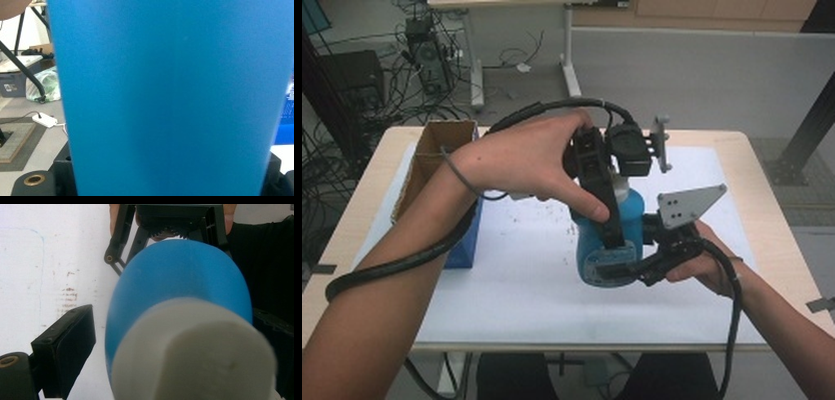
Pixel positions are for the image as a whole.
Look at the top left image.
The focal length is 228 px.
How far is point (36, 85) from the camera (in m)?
2.120
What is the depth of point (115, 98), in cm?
5.1
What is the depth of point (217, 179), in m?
0.061
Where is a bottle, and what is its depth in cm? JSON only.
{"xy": [176, 120], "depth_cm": 5.3}
